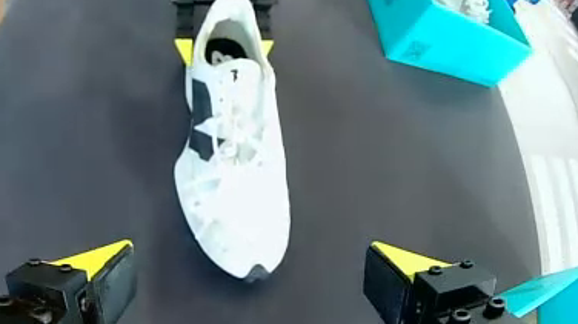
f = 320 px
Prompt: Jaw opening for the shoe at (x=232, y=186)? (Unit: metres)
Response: 0.090

